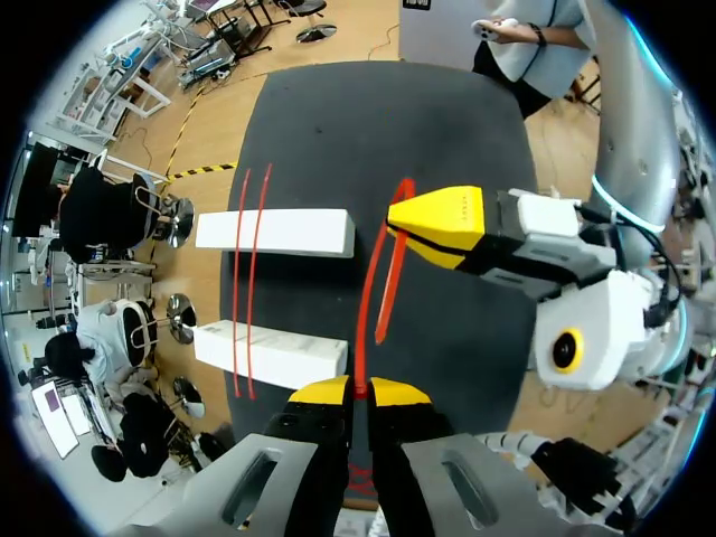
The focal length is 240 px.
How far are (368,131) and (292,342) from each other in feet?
1.46

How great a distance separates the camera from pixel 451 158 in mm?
421

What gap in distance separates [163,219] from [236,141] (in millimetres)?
753

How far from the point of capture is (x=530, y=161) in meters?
0.40

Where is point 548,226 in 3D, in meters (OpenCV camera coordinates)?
(0.087, -0.023, 0.085)

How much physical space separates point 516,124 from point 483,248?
1.847 ft

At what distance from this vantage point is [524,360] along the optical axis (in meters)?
0.41

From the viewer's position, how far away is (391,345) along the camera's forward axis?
43.2 centimetres

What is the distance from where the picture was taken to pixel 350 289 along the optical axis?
0.44 metres

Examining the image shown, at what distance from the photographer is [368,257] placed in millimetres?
435

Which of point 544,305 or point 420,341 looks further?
point 420,341

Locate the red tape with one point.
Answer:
[360,324]

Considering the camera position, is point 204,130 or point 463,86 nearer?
point 463,86

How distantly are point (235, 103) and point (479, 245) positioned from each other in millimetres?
2110

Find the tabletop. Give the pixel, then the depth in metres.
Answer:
[446, 123], 0.421 metres

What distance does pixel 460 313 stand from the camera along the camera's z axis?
42.1 centimetres

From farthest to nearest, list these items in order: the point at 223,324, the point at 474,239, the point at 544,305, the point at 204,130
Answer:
the point at 204,130, the point at 223,324, the point at 544,305, the point at 474,239

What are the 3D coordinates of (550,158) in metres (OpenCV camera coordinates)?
(1.339, -0.842, 1.135)

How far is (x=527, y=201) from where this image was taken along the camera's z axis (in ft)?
0.29
